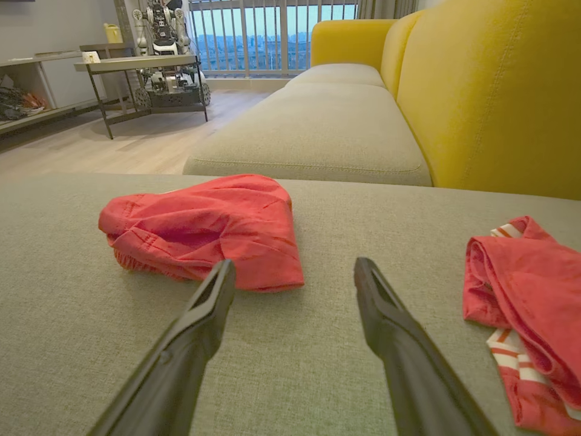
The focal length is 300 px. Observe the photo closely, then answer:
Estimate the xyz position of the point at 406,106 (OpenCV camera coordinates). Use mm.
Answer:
(415, -396, 1099)

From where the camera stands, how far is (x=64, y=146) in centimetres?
199.3

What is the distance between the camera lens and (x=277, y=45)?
3.809 metres

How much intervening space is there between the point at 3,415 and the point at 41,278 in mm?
128

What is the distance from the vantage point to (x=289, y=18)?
365.0 centimetres

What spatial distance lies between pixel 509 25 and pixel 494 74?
0.069 meters

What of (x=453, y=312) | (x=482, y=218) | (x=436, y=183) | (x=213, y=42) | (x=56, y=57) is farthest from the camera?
(x=213, y=42)

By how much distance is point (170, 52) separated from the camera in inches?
107.69

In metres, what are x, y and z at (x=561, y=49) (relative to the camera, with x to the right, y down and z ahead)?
(0.390, -0.243, 0.430)

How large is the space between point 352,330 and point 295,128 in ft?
2.062

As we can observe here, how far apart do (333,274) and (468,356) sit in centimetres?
11.4

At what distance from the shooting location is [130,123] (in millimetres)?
2502

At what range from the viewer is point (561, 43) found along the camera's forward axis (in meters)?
0.427

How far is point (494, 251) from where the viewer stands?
22.8cm

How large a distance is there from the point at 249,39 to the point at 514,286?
4.336m

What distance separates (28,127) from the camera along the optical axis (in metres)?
2.513

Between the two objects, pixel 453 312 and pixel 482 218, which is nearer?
pixel 453 312

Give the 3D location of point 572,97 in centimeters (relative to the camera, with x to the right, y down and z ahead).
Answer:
(42.8, -18.4, 44.9)

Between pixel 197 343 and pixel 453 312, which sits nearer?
pixel 197 343

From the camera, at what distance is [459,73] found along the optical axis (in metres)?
0.590

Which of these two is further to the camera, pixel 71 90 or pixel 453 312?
pixel 71 90

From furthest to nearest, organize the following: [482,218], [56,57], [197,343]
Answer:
[56,57]
[482,218]
[197,343]

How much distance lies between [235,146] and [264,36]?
3724 millimetres
